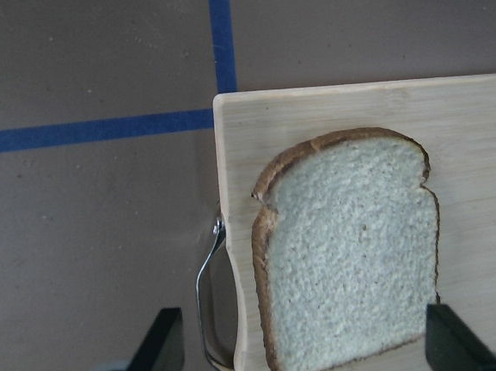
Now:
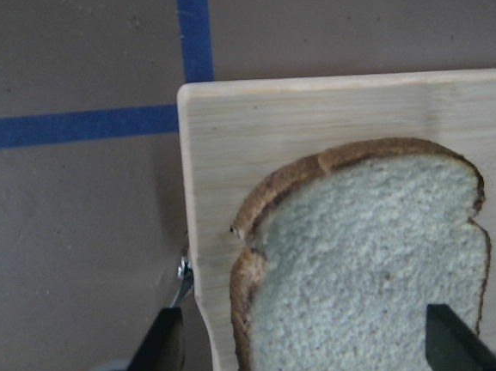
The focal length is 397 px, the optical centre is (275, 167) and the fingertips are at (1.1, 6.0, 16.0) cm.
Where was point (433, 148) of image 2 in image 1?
[390, 133]
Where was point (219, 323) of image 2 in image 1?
[244, 267]
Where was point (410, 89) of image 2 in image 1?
[373, 93]
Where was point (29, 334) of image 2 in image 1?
[105, 280]
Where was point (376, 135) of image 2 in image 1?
[351, 126]
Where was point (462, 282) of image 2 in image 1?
[420, 233]
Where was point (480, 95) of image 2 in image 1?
[425, 96]
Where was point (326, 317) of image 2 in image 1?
[321, 259]
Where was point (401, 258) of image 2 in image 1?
[373, 214]
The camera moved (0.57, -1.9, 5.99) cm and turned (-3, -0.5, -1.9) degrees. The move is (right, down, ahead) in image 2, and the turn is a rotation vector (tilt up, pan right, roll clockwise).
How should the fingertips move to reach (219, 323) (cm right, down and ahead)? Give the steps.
In image 1: (244, 267)
Lens distortion: small
Corrected for the turn = (244, 267) rotated by (3, 0.5, 1.9) degrees = (245, 244)
Shift in y = 244 − 323 = -79 px
Pixels from centre = 244 − 167 = 77 px
Depth = (focal length × move down − pixels from centre × move ahead) ÷ shift = (397 × (-1.9) − 77 × 5.99) ÷ (-79) = (-754.3 − 461.23) ÷ (-79) = -1215.53 ÷ (-79) = 15.4 cm
Right of the camera = (x − centre x) × depth ÷ focal length = (219 − 275) × 15.4 ÷ 397 = -2.2 cm
Down from the camera = (y − centre y) × depth ÷ focal length = (323 − 167) × 15.4 ÷ 397 = 6.1 cm
Offset = (right, down, depth) − fingertips = (-2.2, 6.1, 15.4) − (1.1, 6.0, 16.0) = (-3.3, 0.1, -0.6) cm
Between the fingers? maybe
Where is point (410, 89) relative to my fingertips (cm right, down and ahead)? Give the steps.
In image 1: (373, 93)
Lens distortion: small
Corrected for the turn = (373, 93) rotated by (3, 0.5, 1.9) degrees = (381, 74)
Shift in x = 381 − 410 = -29 px
Pixels from centre = 381 − 275 = 106 px
Depth = (focal length × move right − pixels from centre × move ahead) ÷ shift = (397 × 0.57 − 106 × 5.99) ÷ (-29) = (226.29 − 634.94) ÷ (-29) = -408.65 ÷ (-29) = 14.1 cm
Right of the camera = (x − centre x) × depth ÷ focal length = (410 − 275) × 14.1 ÷ 397 = 4.8 cm
Down from the camera = (y − centre y) × depth ÷ focal length = (89 − 167) × 14.1 ÷ 397 = -2.8 cm
Offset = (right, down, depth) − fingertips = (4.8, -2.8, 14.1) − (1.1, 6.0, 16.0) = (3.7, -8.8, -1.9) cm
Between the fingers? no
